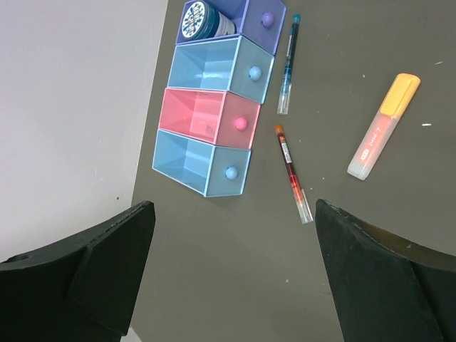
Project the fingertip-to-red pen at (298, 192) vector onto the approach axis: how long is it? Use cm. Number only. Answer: 13.5
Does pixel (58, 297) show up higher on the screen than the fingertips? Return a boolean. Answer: false
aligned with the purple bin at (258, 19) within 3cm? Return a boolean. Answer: false
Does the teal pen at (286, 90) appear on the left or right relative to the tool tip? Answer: right
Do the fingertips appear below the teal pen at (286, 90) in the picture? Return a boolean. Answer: true
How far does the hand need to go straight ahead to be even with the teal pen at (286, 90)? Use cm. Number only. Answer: 25.9
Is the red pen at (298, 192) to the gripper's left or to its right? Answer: right
